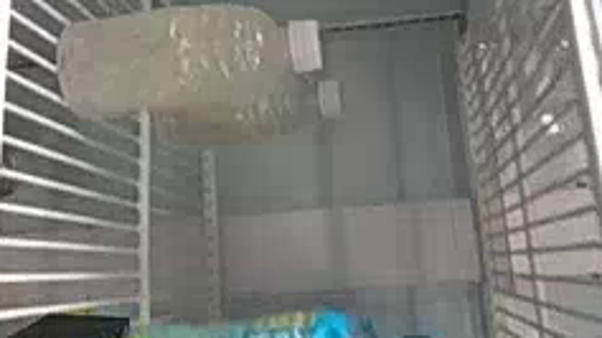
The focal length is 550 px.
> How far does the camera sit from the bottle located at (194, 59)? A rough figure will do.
Around 12 inches.
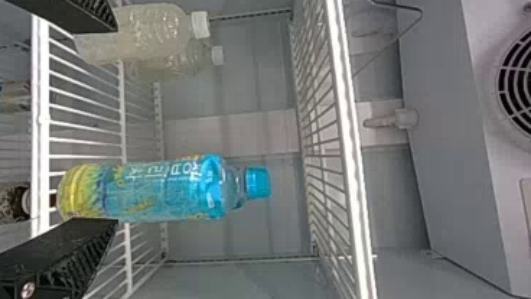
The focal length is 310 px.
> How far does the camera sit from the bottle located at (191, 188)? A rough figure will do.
Around 11 inches.
